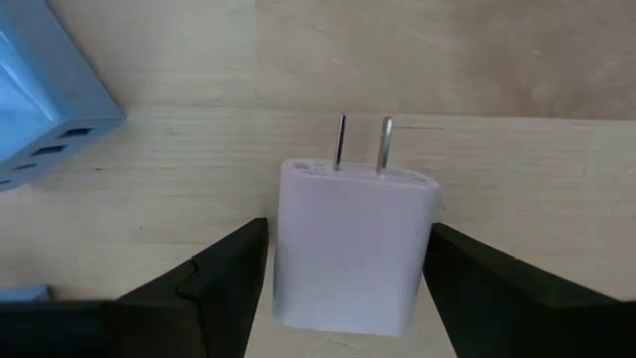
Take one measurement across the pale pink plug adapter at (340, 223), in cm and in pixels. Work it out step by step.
Real size ≈ 4.1 cm
Edge pixels: (278, 219), (431, 229)
Apparent size = √((431 − 278)² + (229 − 219)²) = 153 px
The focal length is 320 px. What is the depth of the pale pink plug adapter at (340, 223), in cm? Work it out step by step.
Depth = focal length × real size / apparent size = 320 × 4.1 / 153 = 8.6 cm
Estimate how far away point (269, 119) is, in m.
0.103
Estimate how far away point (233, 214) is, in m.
0.109
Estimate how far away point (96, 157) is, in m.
0.105
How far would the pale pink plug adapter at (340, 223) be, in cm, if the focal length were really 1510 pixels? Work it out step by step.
Depth = focal length × real size / apparent size = 1510 × 4.1 / 153 = 40.5 cm
